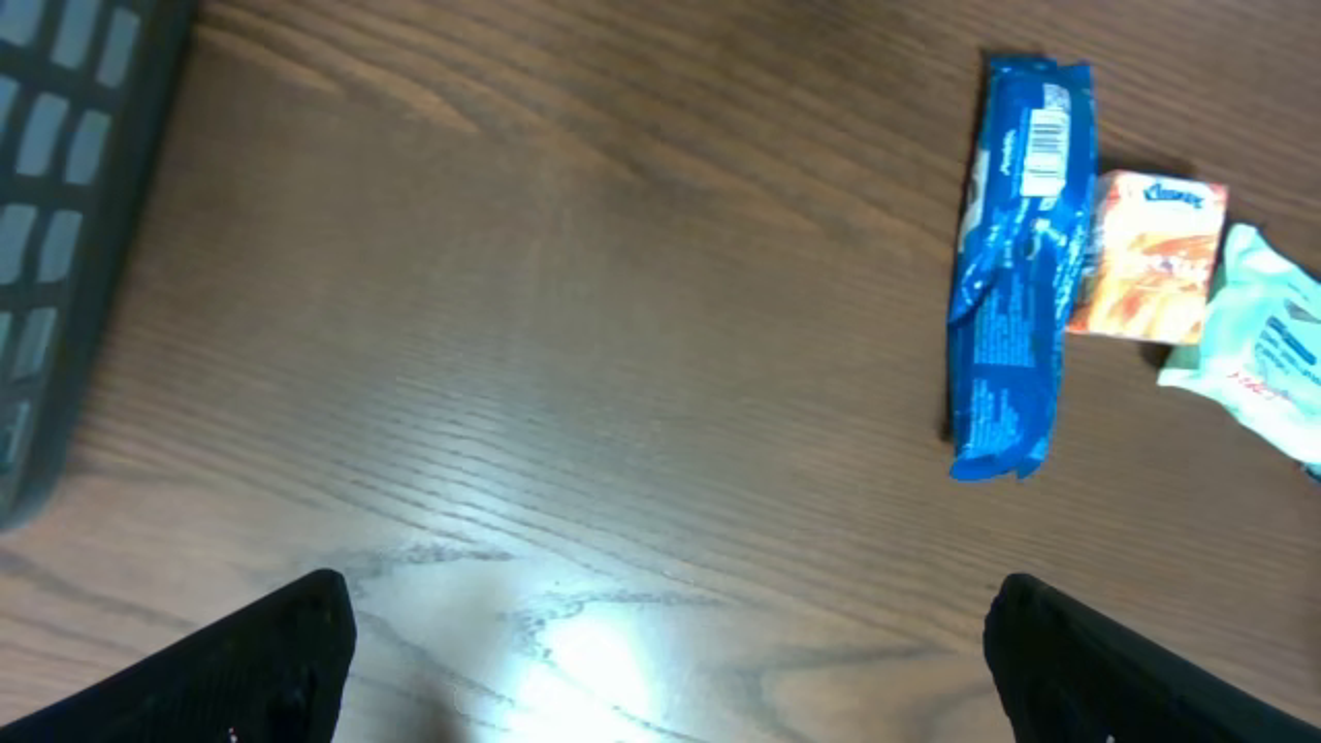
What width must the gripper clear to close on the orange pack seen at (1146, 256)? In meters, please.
roughly 0.054 m
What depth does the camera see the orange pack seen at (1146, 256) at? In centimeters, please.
It's about 29.8 cm away.
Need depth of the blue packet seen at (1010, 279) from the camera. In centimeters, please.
The depth is 30.1 cm.
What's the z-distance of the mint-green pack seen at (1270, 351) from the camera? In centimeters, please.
30.6 cm or so.
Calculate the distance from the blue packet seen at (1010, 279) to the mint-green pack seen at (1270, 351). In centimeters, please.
I get 12.8 cm.
